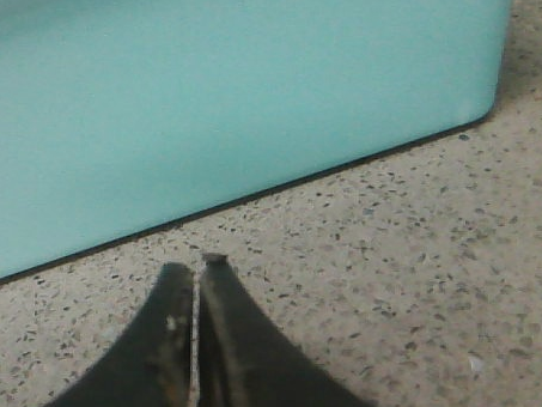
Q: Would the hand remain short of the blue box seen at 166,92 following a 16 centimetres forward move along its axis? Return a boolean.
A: False
